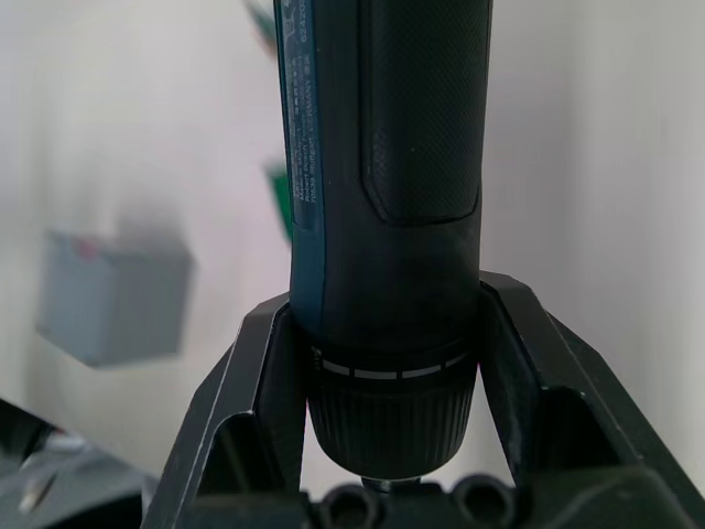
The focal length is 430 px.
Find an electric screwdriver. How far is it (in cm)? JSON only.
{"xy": [382, 77], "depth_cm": 6.2}
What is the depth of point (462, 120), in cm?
6.7
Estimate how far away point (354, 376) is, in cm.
7.8
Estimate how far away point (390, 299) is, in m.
0.072
